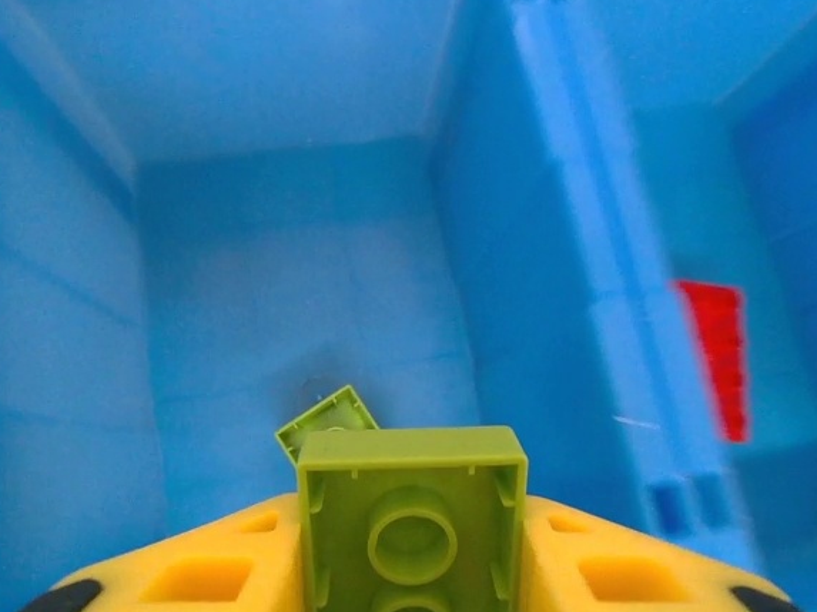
finger-to-small green square brick at column 409, row 511 gap: 1.8 cm
the blue bin at column 251, row 194 fingertip range: 18.1 cm
